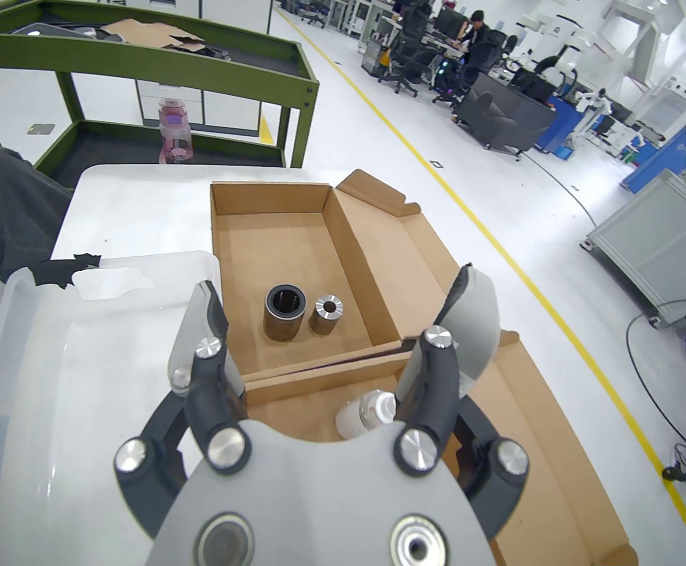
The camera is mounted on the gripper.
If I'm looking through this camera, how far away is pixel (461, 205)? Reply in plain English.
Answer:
It's roughly 199.1 centimetres from the lens.
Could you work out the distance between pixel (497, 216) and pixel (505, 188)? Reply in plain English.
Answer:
They're about 70.7 centimetres apart.
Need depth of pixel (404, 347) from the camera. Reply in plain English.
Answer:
Maybe 33.0 centimetres.
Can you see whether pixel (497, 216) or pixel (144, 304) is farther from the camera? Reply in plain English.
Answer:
That's pixel (497, 216).
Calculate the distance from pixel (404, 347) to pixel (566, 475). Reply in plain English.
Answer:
I get 32.2 centimetres.
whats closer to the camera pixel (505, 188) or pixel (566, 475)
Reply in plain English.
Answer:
Pixel (566, 475) is closer to the camera.
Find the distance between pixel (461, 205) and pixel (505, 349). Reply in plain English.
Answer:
~182.3 centimetres
